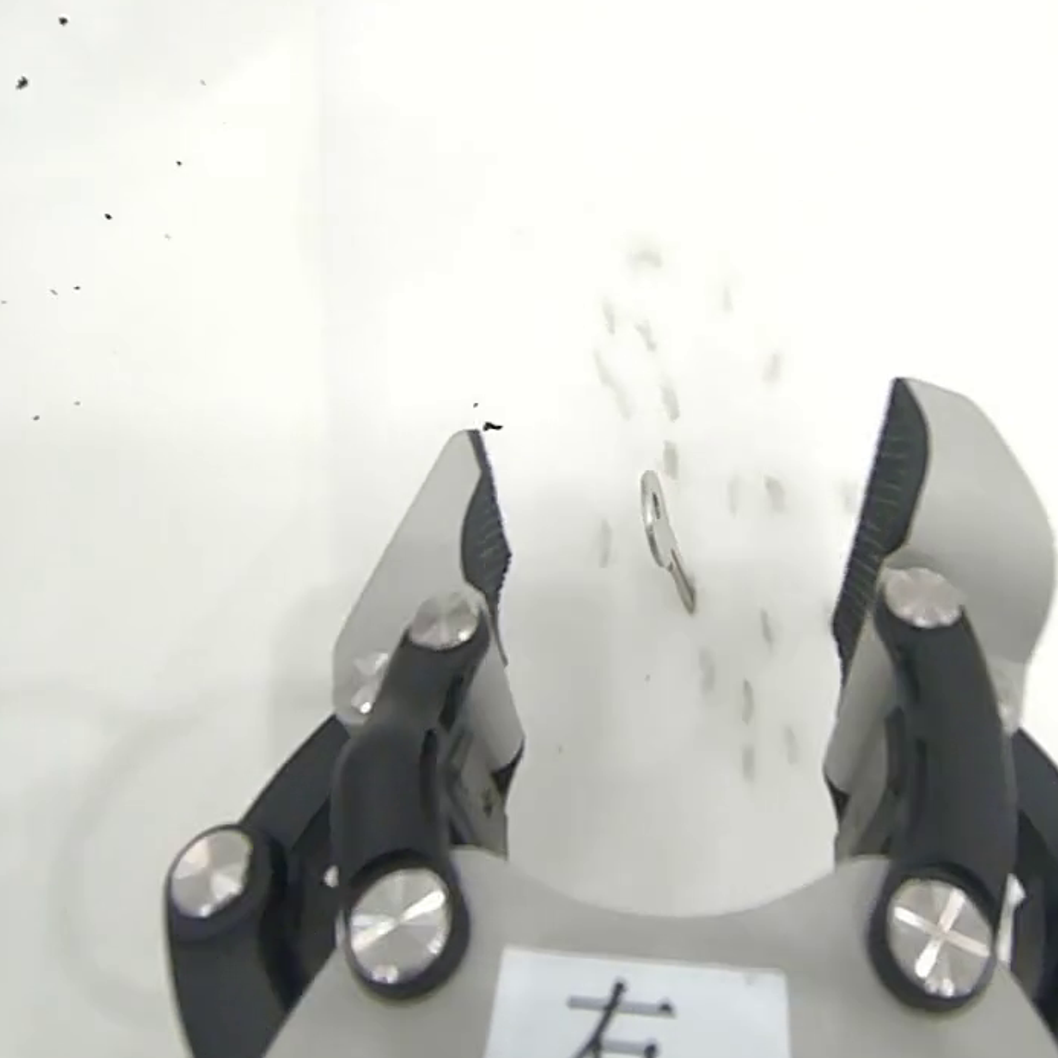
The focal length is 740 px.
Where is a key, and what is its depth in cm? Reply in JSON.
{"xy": [667, 541], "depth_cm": 16.0}
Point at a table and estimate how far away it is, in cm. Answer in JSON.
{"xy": [1029, 122], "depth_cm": 19.2}
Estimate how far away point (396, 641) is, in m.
0.089
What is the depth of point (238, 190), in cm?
17.7
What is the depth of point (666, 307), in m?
0.173
